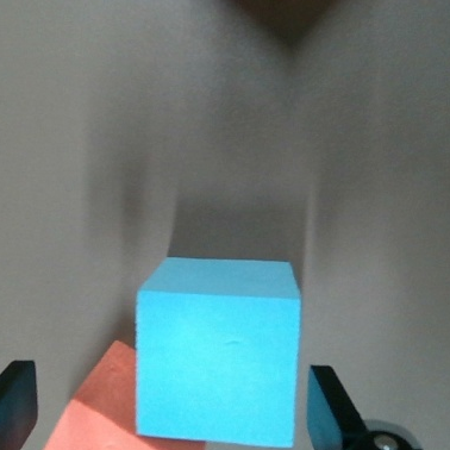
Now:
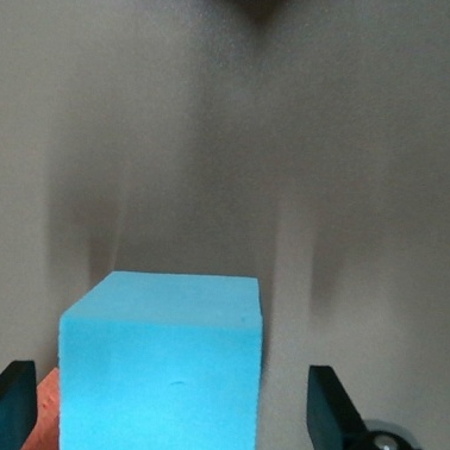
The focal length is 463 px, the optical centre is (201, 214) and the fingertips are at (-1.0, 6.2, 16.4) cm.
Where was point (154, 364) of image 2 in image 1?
[214, 327]
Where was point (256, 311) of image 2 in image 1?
[293, 286]
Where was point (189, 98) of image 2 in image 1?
[231, 110]
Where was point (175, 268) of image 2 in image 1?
[219, 254]
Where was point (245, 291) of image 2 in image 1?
[282, 271]
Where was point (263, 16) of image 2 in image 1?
[294, 40]
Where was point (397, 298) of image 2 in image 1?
[408, 277]
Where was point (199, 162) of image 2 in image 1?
[239, 164]
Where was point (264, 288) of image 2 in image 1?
[297, 268]
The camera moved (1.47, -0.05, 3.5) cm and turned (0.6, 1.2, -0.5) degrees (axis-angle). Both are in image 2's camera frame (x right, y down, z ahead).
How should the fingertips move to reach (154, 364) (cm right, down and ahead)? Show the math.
Match in image 1: (214, 327)
Lens distortion: small
Corrected for the turn = (214, 327) rotated by (-0.6, -1.2, 0.5) degrees = (203, 332)
Parallax in x = 203 - 154 = 49 px
Pixels from centre = 203 - 201 = 2 px
Depth = (focal length * move right - pixels from centre * move ahead) / parallax = (463 * 1.47 - 2 * 3.5) / 49 = (680.61 - 7) / 49 = 673.61 / 49 = 13.7 cm
Right of the camera = (x - centre x) * depth / focal length = (154 - 201) * 13.7 / 463 = -1.4 cm
Down from the camera = (y - centre y) * depth / focal length = (364 - 214) * 13.7 / 463 = 4.4 cm
From the fingertips = (right, down, depth) - fingertips = (-1.4, 4.4, 13.7) - (-1.0, 6.2, 16.4) = (-0.4, -1.8, -2.7) cm
Would the fingertips close on that exact spot? no
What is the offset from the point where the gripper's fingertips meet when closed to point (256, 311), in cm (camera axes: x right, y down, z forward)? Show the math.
Match in image 1: (293, 286)
Lens distortion: small
Corrected for the turn = (293, 286) rotated by (-0.6, -1.2, 0.5) degrees = (282, 291)
Parallax in x = 282 - 256 = 26 px
Pixels from centre = 282 - 201 = 81 px
Depth = (focal length * move right - pixels from centre * move ahead) / parallax = (463 * 1.47 - 81 * 3.5) / 26 = (680.61 - 283.5) / 26 = 397.11 / 26 = 15.3 cm
Right of the camera = (x - centre x) * depth / focal length = (256 - 201) * 15.3 / 463 = 1.8 cm
Down from the camera = (y - centre y) * depth / focal length = (311 - 214) * 15.3 / 463 = 3.2 cm
From the fingertips = (right, down, depth) - fingertips = (1.8, 3.2, 15.3) - (-1.0, 6.2, 16.4) = (2.8, -3.0, -1.1) cm
Would the fingertips close on that exact spot? no
